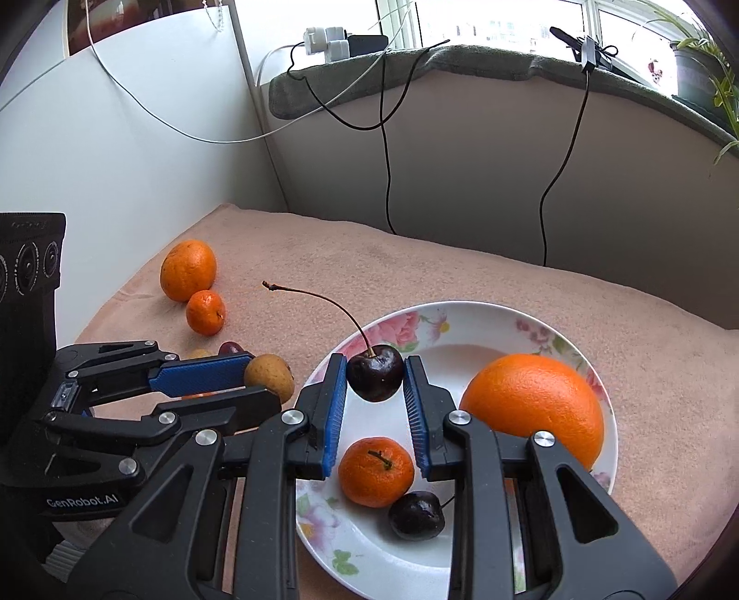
[request] which of pixel (483, 59) and pixel (310, 389) does the camera see from farther away
Reply in plain English.
[reply] Of pixel (483, 59) and pixel (310, 389), the one farther from the camera is pixel (483, 59).
[request] which of pixel (350, 254) and pixel (189, 223) does the camera see from farther away
Reply in plain English.
[reply] Of pixel (350, 254) and pixel (189, 223), the one farther from the camera is pixel (189, 223).
[request] which of pixel (358, 154) and pixel (330, 254) does the camera see from farther away
Reply in plain English.
[reply] Of pixel (358, 154) and pixel (330, 254), the one farther from the camera is pixel (358, 154).
[request] What's the camera's distance to pixel (366, 161)? Reply in plain English.
[reply] The z-distance from the camera to pixel (366, 161) is 39.8cm.
[request] Measure pixel (310, 389) to pixel (358, 154), straight line. Reply in plain English.
[reply] A string stretched from pixel (310, 389) to pixel (358, 154) would measure 38.7cm.
[request] how far away is pixel (350, 254) from pixel (330, 254)
Reply in plain English.
[reply] The vector from pixel (330, 254) to pixel (350, 254) has a length of 2.1cm.
